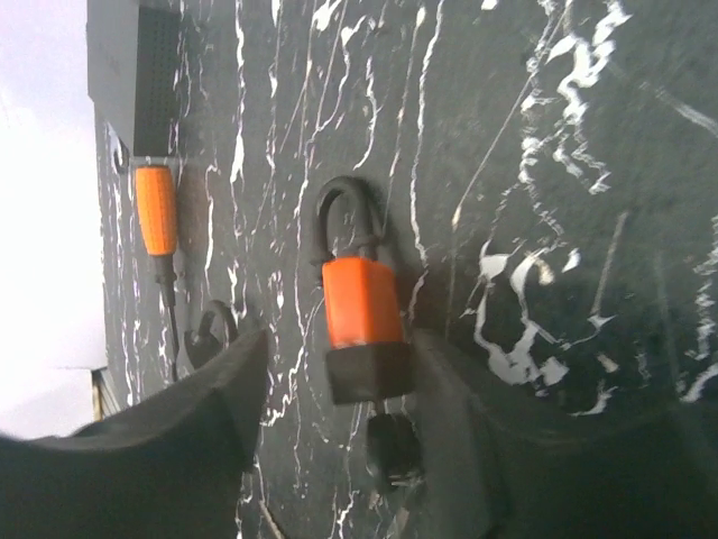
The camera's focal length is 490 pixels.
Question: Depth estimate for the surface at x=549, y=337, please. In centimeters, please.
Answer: ~13.2 cm

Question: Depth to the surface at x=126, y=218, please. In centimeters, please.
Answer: ~48.0 cm

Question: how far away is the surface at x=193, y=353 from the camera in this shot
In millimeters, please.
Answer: ~296 mm

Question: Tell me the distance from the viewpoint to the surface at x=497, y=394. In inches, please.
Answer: ~3.5 in

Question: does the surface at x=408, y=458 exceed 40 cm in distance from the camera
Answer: no

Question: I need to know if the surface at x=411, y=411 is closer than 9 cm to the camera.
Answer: no

